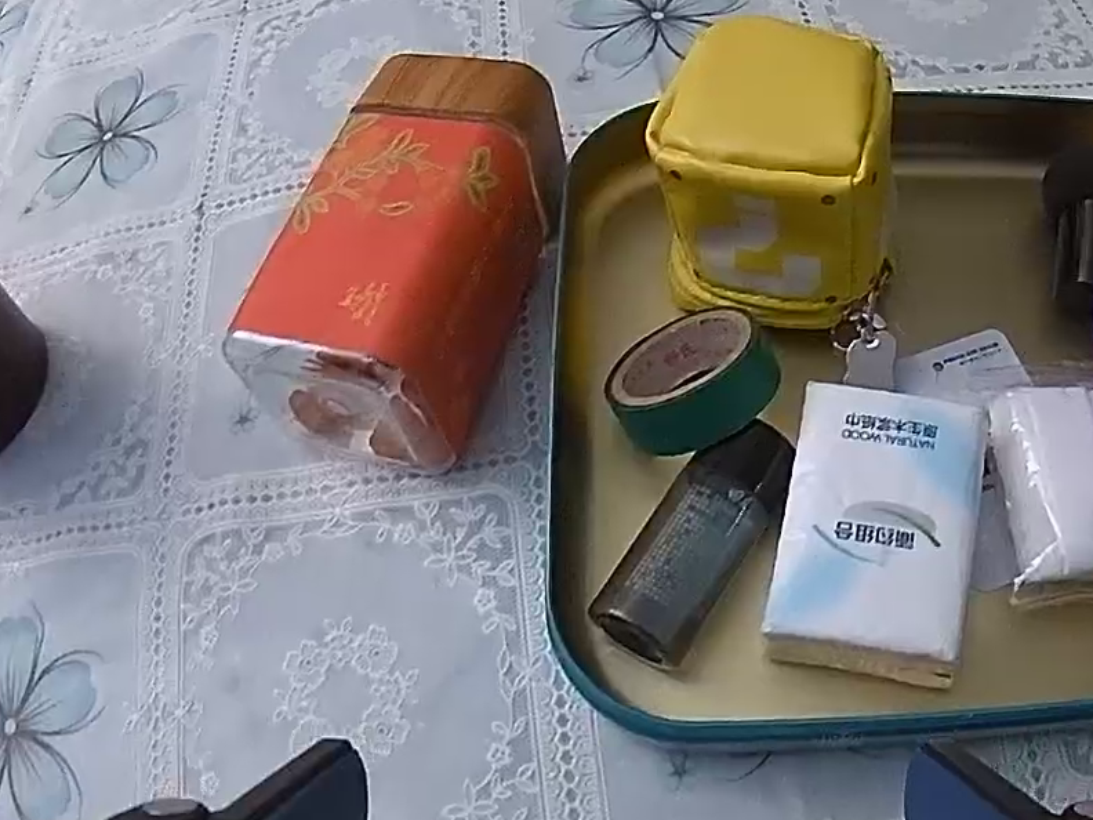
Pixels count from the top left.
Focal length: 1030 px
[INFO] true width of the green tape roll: 2 inches
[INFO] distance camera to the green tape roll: 11 inches
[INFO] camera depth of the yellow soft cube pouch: 10 inches
